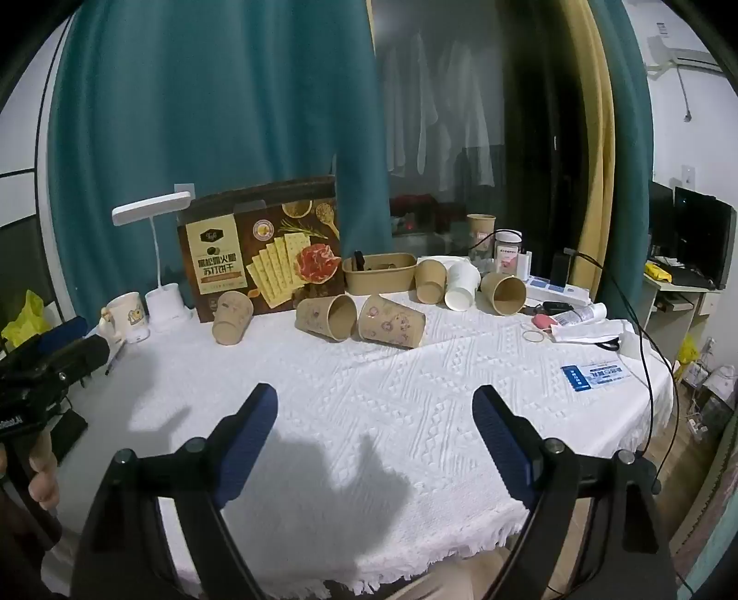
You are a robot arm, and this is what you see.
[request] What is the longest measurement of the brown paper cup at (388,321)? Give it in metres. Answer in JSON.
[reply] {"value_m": 0.10}
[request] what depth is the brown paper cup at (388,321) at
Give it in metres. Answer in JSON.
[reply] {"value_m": 0.41}
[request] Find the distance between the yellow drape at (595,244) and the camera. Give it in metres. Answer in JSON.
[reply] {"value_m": 0.74}
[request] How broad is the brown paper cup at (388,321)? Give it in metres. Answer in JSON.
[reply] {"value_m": 0.06}
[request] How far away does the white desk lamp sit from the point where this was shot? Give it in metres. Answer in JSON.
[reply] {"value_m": 0.53}
